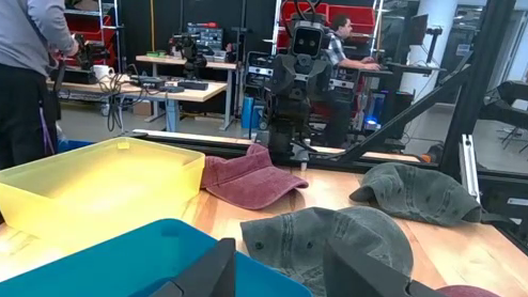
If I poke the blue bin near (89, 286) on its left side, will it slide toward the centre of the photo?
yes
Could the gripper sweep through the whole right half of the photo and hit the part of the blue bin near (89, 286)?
no
